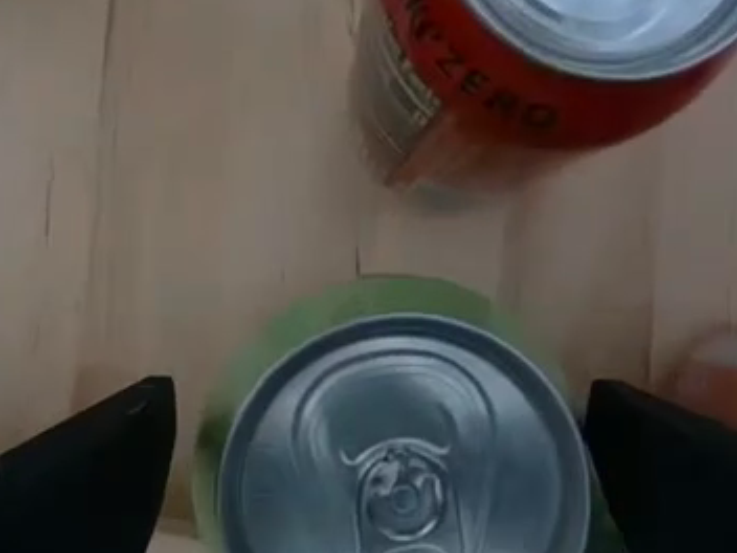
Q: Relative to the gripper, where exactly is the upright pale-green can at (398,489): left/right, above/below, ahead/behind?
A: right: 0.1 cm, down: 0.6 cm, back: 1.1 cm
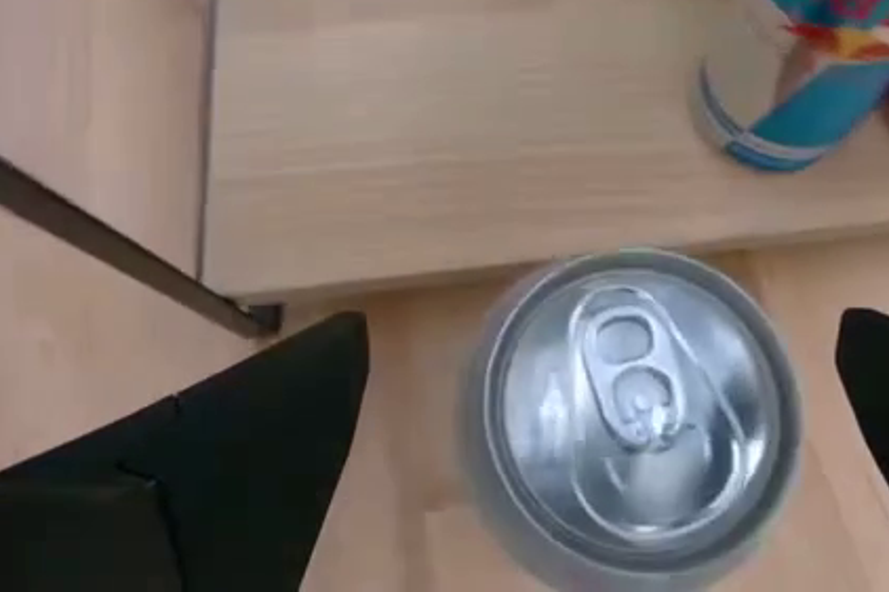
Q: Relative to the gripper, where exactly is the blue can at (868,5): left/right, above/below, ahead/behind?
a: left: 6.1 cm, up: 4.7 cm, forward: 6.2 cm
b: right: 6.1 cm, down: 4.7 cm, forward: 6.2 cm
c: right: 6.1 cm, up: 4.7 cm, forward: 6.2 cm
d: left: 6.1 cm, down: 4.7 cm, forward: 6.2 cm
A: c
